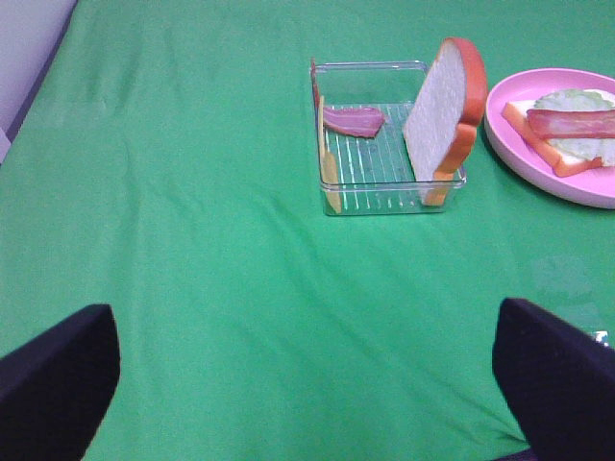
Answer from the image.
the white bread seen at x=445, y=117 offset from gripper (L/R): 13 centimetres right
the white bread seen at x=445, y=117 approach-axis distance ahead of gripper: 32 centimetres
